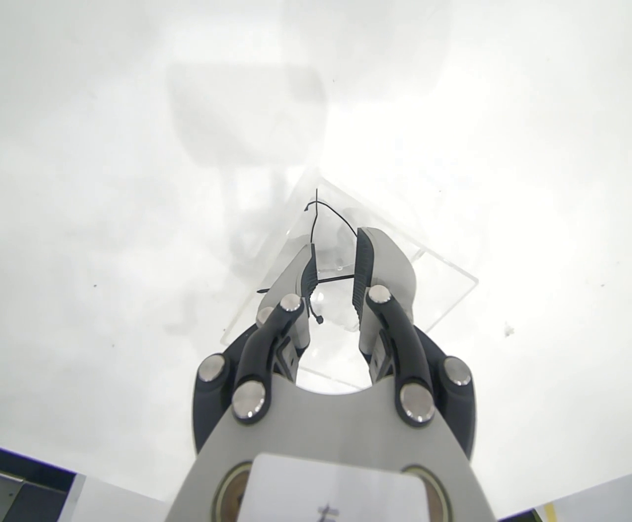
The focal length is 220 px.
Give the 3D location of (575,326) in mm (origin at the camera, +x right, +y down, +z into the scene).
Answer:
(211, 73, 192)

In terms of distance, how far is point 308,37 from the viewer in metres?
0.099

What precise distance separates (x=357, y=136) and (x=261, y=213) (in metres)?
0.068

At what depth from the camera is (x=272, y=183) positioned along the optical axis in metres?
0.122

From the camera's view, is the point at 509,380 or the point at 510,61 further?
the point at 509,380

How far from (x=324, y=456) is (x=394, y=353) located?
31 millimetres

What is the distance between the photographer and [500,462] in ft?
0.932

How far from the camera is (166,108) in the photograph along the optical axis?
4.07 inches

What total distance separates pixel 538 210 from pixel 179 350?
269 millimetres

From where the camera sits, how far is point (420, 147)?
0.403 feet

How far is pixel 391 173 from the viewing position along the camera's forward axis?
0.127 metres

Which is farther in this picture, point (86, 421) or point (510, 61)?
point (86, 421)

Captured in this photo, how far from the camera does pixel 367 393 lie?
6.0cm

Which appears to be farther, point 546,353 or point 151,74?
point 546,353

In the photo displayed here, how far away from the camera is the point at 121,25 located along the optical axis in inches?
3.56

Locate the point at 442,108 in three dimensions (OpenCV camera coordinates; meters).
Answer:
(0.057, -0.072, 0.116)

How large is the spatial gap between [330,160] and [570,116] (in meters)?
0.139
